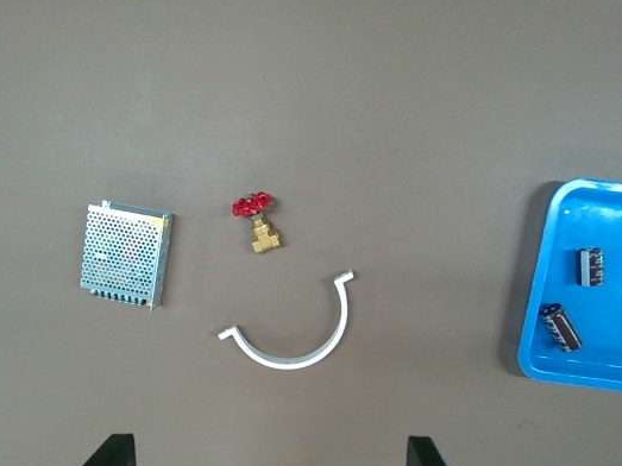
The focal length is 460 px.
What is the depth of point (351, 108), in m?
0.59
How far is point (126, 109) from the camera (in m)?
0.60
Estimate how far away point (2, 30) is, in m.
0.59
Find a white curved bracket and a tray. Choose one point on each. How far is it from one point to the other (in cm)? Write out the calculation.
White curved bracket: at (308, 359), depth ≈ 62.4 cm
Tray: at (620, 316), depth ≈ 61.8 cm
Difference in the image plane ≈ 42.6 cm
Depth difference = 62.4 - 61.8 = 0.6 cm
Total distance = √(difference in the image plane² + depth difference²) = √(42.6² + 0.6²) = 42.6 cm
